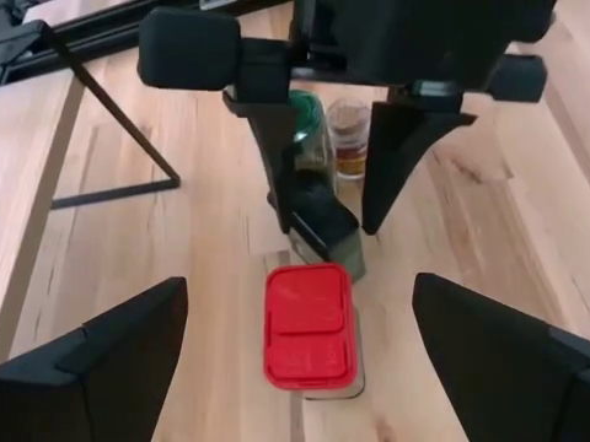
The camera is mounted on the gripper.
From the camera, how far is the dark tin at (321,226)?
23.4 cm

what's the real distance the spot at (219,58) to the red tin at (306,325)
13.5 cm

closer to camera: the red tin at (306,325) or the spot at (298,236)?
The red tin at (306,325)

Say the depth of the spot at (364,54).
13.2 cm

